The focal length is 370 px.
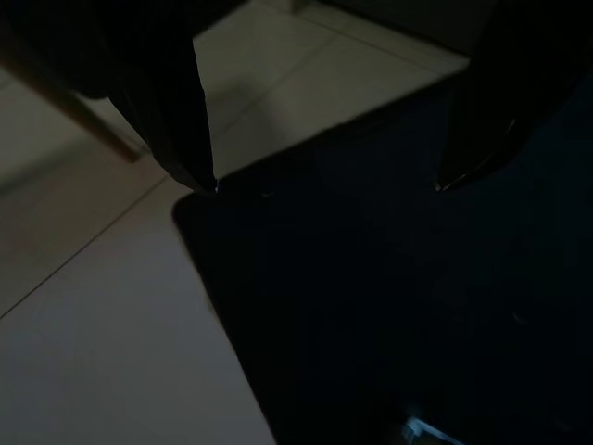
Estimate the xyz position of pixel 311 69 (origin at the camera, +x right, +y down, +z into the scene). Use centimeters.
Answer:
(3.6, -37.9, 86.6)

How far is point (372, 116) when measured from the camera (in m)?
0.794

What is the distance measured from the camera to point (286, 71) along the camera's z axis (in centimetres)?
87.0

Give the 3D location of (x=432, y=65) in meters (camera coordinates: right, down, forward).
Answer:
(0.314, -0.378, 0.839)

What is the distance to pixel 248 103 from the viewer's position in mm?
843

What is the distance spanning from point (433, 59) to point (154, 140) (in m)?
0.922

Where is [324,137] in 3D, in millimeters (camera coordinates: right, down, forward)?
(60, -195, 782)

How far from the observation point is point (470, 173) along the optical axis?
0.321 feet

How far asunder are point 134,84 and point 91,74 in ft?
0.034

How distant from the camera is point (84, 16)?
0.068 m

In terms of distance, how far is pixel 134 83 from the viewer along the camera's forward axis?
0.077m

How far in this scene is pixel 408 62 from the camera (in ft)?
2.784

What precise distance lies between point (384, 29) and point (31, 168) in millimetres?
920

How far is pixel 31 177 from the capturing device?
2.742 ft

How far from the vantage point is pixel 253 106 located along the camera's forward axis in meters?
0.840
